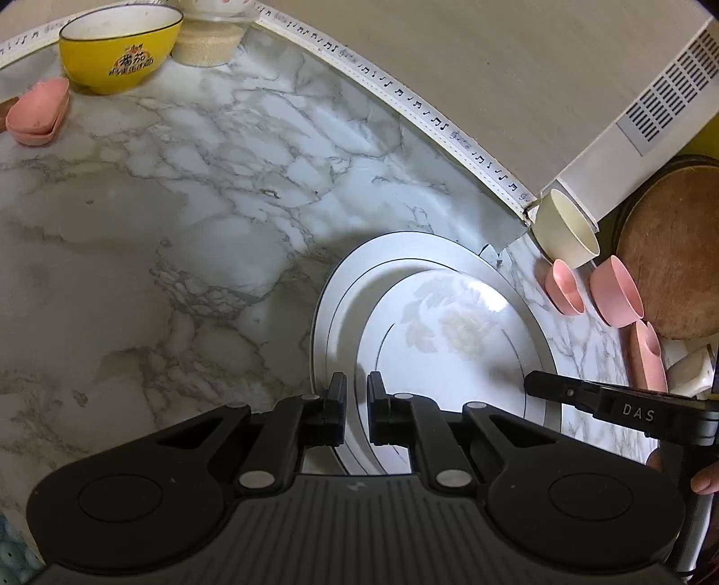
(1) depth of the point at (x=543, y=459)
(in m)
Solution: ~0.060 m
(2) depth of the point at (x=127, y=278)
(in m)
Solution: ~0.166 m
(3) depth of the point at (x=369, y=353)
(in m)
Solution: ~0.182 m
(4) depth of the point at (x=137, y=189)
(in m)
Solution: ~0.193 m
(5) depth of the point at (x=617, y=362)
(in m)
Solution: ~0.390 m
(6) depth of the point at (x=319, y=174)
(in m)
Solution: ~0.278 m
